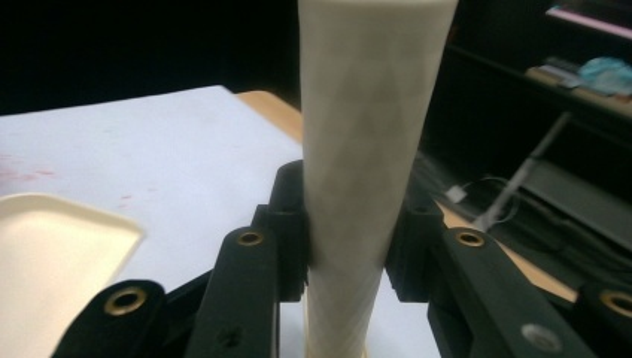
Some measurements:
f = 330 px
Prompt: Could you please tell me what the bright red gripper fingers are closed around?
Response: The gripper fingers are actually black, and they are closed around a pale, tapered object.

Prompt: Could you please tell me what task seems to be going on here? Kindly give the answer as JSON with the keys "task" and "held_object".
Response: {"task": "gripping an object above or on a table", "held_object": "pale, tapered object with a faint diamond pattern"}

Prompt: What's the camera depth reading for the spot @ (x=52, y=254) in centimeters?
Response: 24.6

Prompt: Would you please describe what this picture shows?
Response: A black gripper holds a pale, tapered object with a faint diamond pattern at a table with a white surface, with a cream-coloured tray-like item to the left and a dark, cluttered area behind.

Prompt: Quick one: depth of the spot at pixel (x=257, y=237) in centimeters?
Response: 7.3

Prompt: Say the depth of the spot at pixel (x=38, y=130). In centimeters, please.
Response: 35.6

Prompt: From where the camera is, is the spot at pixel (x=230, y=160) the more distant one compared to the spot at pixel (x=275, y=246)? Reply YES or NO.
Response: YES.

